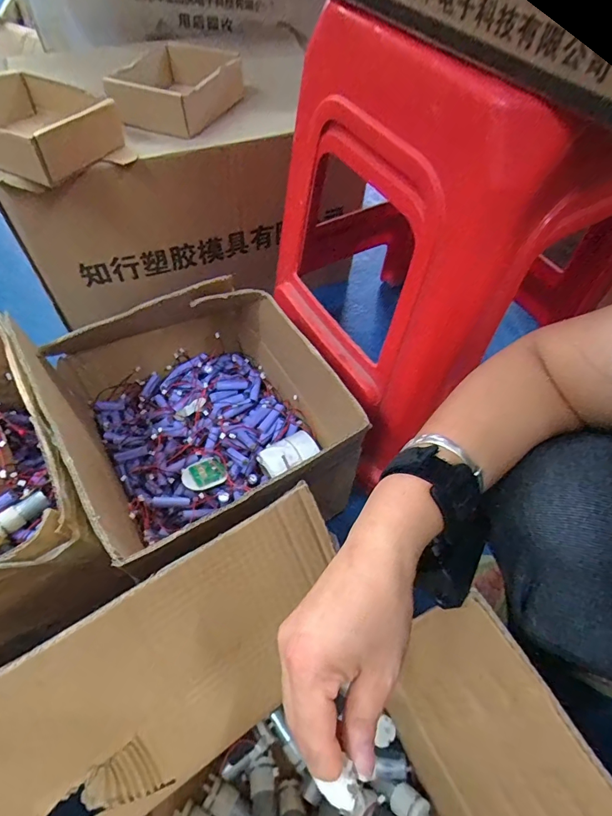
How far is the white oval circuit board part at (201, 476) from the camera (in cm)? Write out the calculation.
Endpoints: (182, 483), (224, 466)
True size: about 6.3 cm
Size in the image = sqrt((224 - 182)^2 + (483 - 466)^2) = 45 px
Focal length: about 420 px
Depth = focal length * true size / size in the image = 420 * 6.3 / 45 = 58.8 cm
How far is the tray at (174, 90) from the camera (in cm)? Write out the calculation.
Endpoints: (103, 89), (244, 89)
True size: about 20.2 cm
Size in the image = 244 - 103 = 141 px
Depth = focal length * true size / size in the image = 420 * 20.2 / 141 = 60.2 cm
